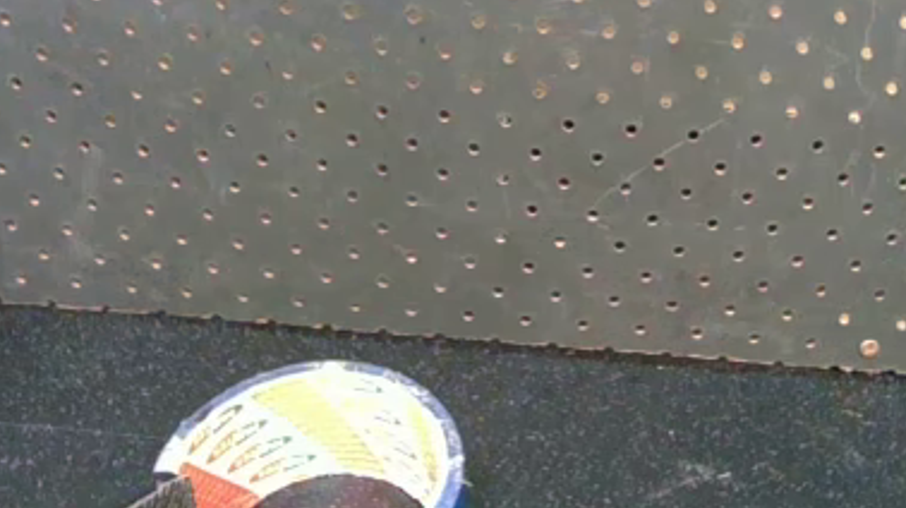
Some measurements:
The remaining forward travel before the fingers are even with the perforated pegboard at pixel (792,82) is 9.1 in.
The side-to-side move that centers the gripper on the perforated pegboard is 3.3 in right.
